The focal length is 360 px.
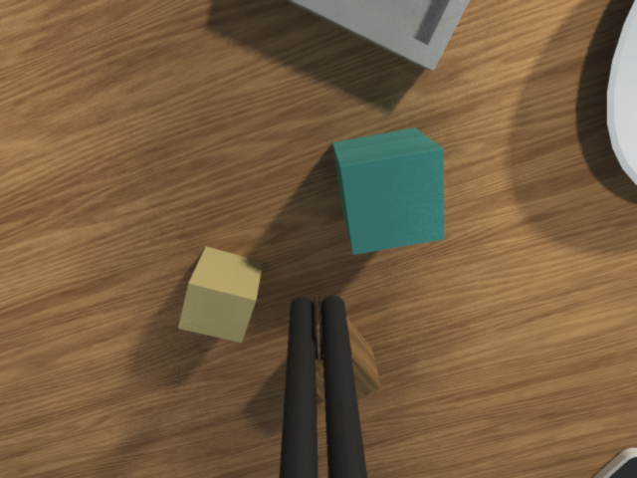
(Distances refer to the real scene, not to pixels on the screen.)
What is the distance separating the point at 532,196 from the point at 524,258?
0.136ft

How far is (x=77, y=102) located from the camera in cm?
17.2

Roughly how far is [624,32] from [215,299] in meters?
0.214

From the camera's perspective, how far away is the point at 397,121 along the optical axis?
18.3cm

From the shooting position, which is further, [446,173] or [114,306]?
[114,306]

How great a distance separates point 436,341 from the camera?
0.255 metres

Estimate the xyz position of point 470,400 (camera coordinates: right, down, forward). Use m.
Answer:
(0.120, 0.128, 0.287)

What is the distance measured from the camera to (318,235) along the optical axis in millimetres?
211

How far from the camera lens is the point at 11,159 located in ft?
0.602

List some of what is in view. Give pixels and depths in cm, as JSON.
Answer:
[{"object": "block", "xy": [221, 295], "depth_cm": 18.3}, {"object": "cube", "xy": [391, 189], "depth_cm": 15.4}]

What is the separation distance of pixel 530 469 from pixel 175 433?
0.321m

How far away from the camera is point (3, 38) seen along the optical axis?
6.24 inches

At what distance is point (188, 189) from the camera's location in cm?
19.5

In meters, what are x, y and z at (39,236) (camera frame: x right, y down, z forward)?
(-0.157, -0.001, 0.204)

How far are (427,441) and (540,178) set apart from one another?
23.6cm

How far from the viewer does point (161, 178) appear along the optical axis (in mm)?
191

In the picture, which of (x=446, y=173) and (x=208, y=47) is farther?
(x=446, y=173)
